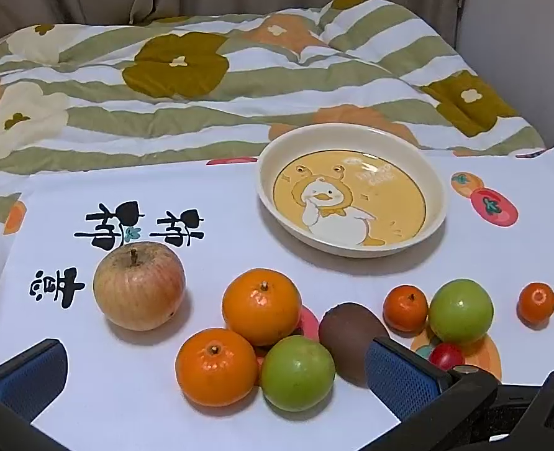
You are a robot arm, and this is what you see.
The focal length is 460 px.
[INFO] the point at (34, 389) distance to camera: 11.1 centimeters
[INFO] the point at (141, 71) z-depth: 104.0 centimeters
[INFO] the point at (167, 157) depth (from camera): 84.5 centimeters
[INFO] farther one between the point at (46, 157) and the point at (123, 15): The point at (123, 15)
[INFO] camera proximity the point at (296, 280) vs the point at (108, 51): The point at (296, 280)
